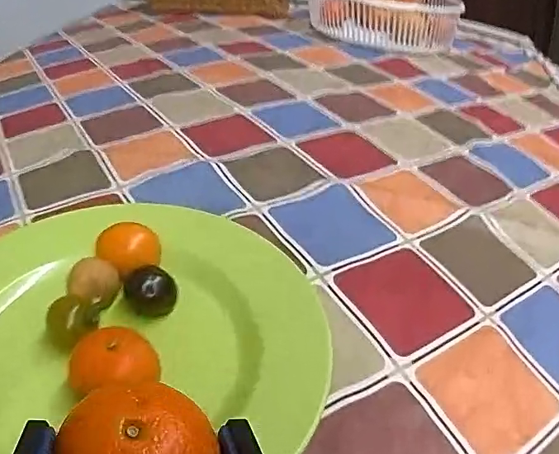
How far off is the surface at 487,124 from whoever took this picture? 20.4 in
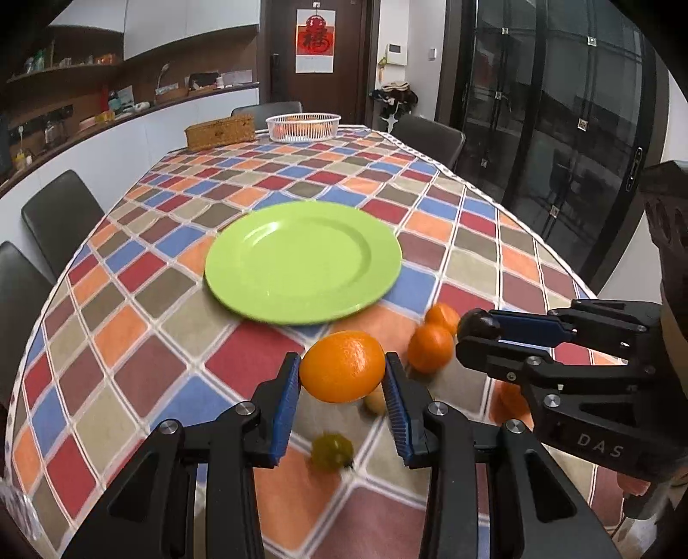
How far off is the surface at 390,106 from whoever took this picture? 67.6 in
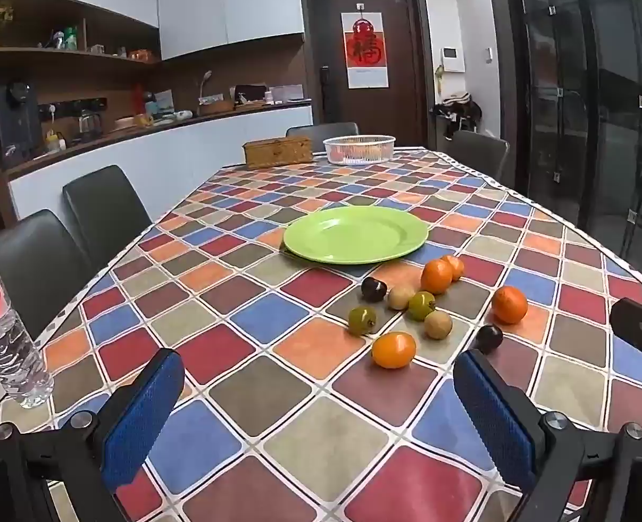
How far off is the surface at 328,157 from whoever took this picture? 43.9 in
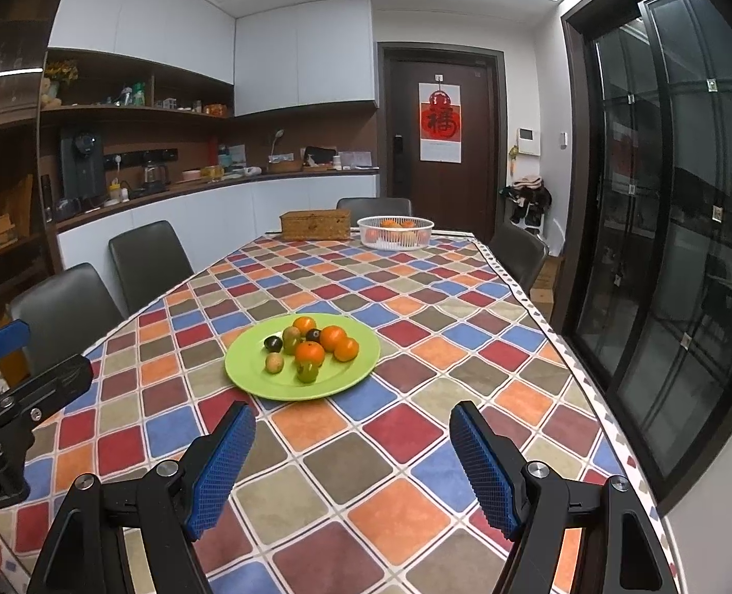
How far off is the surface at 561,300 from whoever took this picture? 72.5 in
